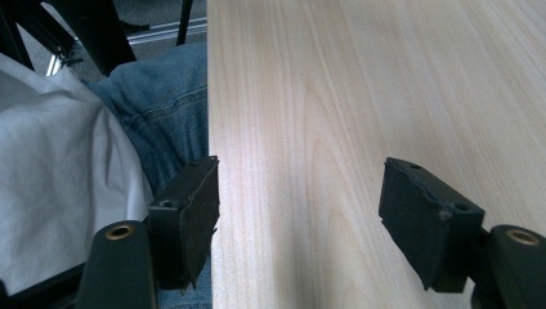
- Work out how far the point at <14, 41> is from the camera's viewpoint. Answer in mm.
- 880 millimeters
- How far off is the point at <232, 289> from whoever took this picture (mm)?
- 143 millimeters
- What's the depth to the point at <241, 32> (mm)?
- 218 millimeters
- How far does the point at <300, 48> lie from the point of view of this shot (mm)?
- 204 millimeters
